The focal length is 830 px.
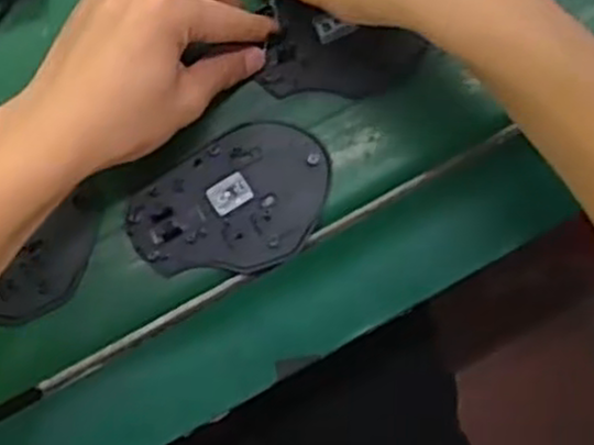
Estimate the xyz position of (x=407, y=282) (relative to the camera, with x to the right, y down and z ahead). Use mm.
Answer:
(57, 31, 445)

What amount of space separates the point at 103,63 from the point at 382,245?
176 mm

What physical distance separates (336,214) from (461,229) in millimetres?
67

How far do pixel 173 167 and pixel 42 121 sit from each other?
98 mm

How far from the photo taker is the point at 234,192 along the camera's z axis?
444 mm

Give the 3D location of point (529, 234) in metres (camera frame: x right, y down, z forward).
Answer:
(0.123, 0.006, 0.454)

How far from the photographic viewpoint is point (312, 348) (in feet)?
1.43

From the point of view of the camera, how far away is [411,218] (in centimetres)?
45.3

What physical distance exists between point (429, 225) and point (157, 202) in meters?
0.15

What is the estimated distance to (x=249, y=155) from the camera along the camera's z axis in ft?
1.47

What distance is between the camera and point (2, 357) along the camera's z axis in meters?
0.43

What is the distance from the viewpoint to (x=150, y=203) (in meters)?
0.44

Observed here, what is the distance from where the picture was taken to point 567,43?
34.7 centimetres

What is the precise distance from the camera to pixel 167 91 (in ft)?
1.26

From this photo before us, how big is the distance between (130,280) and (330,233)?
110 millimetres

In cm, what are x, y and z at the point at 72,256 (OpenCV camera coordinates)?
(-12.1, 1.8, 43.6)

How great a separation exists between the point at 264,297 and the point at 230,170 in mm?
70

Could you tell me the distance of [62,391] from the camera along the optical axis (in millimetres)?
436
